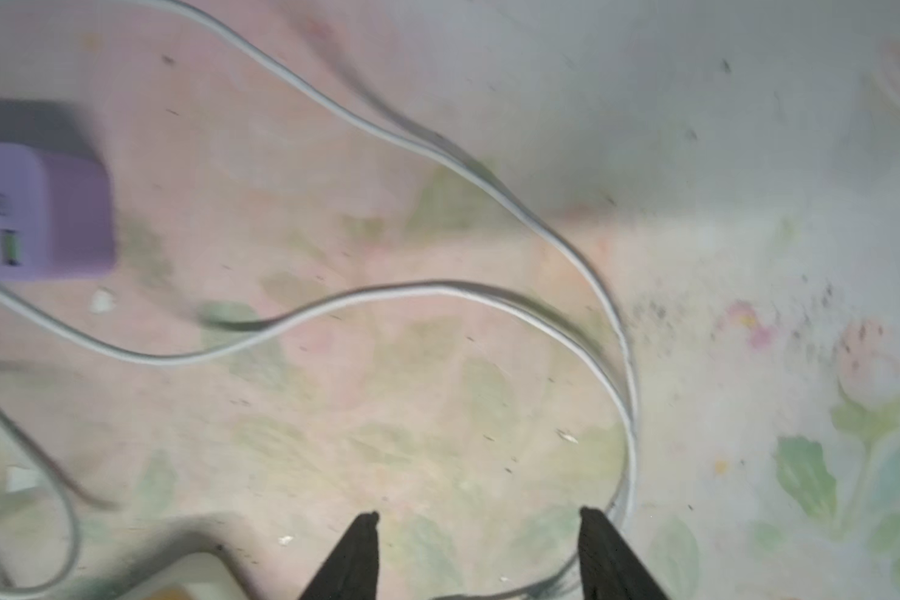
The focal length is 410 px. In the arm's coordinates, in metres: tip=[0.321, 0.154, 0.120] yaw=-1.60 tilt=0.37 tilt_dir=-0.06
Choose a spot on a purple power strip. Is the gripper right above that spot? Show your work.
Purple power strip: pixel (10, 206)
Where the gripper would land: (467, 383)
Error right in the image ≈ -0.178 m
Error up in the image ≈ 0.076 m
Image right, in the arm's axes = (cos(yaw), sin(yaw)) = (cos(-1.60), sin(-1.60)) = (-0.029, -1.000)
Image up, in the arm's axes = (-sin(yaw), cos(yaw)) = (1.000, -0.029)
Move = error right × image right + error up × image up = -0.178 × (-0.029, -1.000) + 0.076 × (1.000, -0.029) = (0.081, 0.176) m
New position = tip + move = (0.321, 0.154) + (0.081, 0.176) = (0.402, 0.330) m
Length of the move = √(0.081² + 0.176²) = 0.194 m
Lined up (within 0.02 m)? 0.194 ≥ 0.02, so no
